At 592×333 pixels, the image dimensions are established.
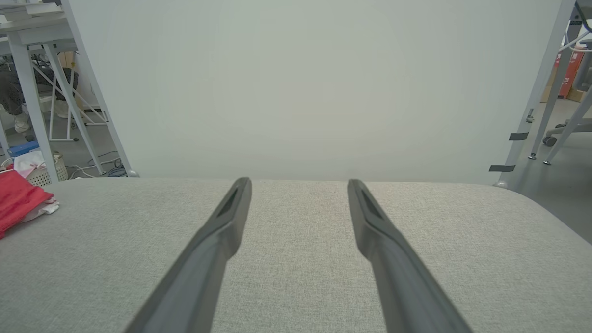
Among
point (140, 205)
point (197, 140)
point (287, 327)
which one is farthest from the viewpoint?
point (197, 140)

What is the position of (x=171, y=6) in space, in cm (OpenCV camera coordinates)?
(-30.5, -39.3, 56.6)

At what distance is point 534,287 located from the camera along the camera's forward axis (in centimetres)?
26.0

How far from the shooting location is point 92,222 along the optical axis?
381mm

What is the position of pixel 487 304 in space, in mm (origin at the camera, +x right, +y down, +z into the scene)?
(198, 142, 244)

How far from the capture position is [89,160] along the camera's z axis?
5.151 feet

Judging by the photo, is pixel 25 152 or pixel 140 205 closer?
pixel 140 205

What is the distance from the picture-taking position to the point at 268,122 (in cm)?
67.9

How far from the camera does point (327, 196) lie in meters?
0.432

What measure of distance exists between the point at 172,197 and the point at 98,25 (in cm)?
55.7

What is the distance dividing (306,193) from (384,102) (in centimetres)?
34.0

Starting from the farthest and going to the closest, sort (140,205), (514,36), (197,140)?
(197,140) > (514,36) > (140,205)

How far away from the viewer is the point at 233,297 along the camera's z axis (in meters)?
0.258

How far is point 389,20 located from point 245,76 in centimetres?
36.5

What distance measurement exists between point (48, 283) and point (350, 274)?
373 mm

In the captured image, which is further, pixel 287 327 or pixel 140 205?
pixel 140 205

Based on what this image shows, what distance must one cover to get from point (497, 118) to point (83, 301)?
867 mm

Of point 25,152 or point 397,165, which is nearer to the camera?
point 397,165

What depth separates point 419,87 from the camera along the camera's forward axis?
0.586 m

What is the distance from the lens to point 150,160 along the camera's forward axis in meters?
0.804

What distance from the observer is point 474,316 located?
234 millimetres

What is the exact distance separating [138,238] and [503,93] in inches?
32.00

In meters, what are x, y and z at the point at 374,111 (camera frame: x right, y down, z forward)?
(0.204, -0.142, 0.627)
